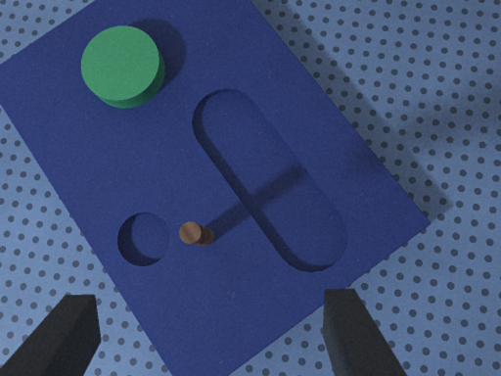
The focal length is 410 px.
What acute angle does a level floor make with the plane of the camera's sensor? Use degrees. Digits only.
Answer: 10
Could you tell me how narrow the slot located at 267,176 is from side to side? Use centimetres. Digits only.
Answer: 3.6
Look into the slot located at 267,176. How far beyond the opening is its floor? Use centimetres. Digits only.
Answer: 0.5
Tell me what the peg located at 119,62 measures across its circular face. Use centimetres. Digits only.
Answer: 4.0
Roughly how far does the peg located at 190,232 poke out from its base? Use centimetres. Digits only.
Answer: 3.7
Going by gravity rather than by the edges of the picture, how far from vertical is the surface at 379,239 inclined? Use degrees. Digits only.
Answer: 90
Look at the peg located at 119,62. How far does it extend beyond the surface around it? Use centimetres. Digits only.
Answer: 1.2
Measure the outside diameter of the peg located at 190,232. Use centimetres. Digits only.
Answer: 0.9
